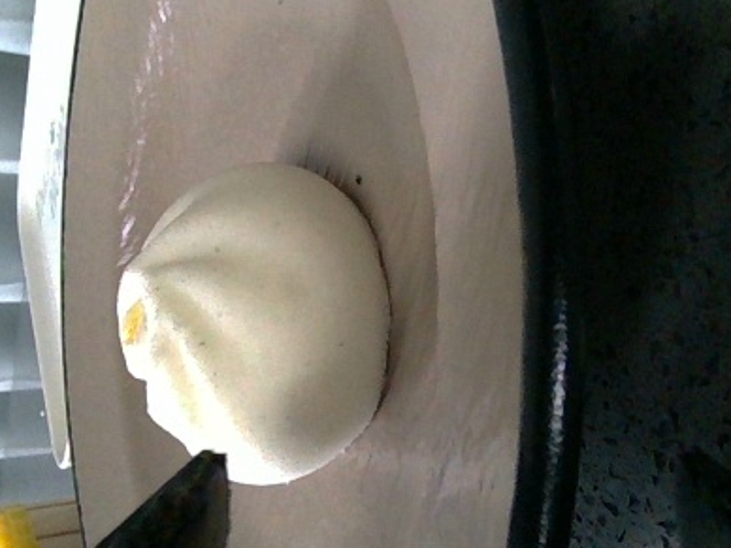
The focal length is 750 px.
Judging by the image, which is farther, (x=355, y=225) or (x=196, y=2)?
(x=196, y=2)

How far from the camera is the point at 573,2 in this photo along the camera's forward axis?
12.4 cm

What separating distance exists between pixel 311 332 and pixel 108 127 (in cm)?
14.1

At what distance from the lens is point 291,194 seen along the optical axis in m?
0.13

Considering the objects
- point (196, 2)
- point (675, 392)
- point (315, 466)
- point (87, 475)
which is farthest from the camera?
point (87, 475)

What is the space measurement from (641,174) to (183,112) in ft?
0.45

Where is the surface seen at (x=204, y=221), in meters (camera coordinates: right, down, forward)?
(-0.026, -0.009, 0.124)

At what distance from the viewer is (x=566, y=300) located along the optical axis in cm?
6.1

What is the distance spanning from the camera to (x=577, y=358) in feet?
0.20

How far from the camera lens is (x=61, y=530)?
1.039 ft

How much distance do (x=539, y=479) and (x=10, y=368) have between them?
33.72 inches

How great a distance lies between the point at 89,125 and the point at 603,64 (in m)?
0.17

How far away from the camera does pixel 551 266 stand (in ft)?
0.20

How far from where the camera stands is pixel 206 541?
8.6 centimetres

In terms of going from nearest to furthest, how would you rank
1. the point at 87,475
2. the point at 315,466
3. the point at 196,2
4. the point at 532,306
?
1. the point at 532,306
2. the point at 315,466
3. the point at 196,2
4. the point at 87,475

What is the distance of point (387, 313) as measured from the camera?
0.428 feet

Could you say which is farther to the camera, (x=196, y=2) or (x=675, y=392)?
(x=196, y=2)

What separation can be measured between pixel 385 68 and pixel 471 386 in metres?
0.07

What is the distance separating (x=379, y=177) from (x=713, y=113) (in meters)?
0.06

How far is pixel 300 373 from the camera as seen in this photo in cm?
11.8

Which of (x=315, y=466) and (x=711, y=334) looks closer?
(x=711, y=334)

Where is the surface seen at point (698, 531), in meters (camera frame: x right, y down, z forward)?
(0.042, 0.033, 0.092)

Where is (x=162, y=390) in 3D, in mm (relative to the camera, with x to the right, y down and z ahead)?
(-34, 19, 124)
